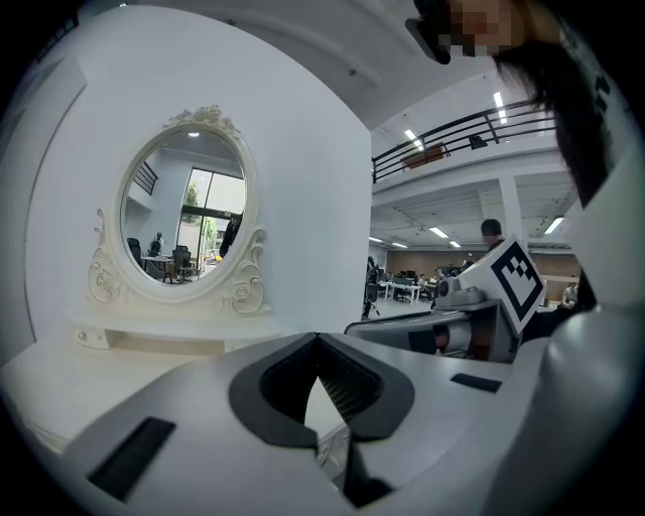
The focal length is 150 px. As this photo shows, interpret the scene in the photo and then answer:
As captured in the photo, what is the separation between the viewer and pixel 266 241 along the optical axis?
0.54m

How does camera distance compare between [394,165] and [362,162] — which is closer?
[362,162]

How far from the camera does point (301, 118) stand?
578 mm

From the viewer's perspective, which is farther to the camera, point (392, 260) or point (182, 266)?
point (392, 260)

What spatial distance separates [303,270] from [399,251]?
5.45 m

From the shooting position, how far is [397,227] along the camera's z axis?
420.3 centimetres

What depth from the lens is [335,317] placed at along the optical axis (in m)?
0.74

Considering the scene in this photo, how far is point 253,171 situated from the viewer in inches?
18.53

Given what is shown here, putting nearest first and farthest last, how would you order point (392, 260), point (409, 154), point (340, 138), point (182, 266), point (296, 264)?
point (182, 266) → point (296, 264) → point (340, 138) → point (409, 154) → point (392, 260)

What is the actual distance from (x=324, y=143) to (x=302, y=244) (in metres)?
0.53

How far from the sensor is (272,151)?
520mm

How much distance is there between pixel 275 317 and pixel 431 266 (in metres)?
6.29

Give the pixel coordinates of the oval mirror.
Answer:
[187, 217]

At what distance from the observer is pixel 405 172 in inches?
100.99

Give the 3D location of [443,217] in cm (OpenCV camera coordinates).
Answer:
(322.6, -107.1, 332.4)

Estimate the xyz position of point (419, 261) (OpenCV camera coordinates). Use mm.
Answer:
(3707, 150, 5189)

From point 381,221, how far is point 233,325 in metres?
4.54

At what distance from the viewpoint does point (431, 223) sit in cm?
383.1
